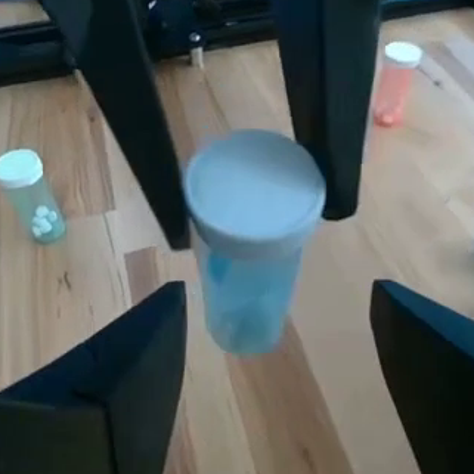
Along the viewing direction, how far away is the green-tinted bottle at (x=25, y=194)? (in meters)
0.282 m
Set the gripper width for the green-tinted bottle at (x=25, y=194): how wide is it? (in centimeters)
2.4 cm
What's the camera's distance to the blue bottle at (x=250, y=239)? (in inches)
3.3 in
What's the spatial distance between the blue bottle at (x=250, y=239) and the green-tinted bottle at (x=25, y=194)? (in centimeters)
23.8 cm
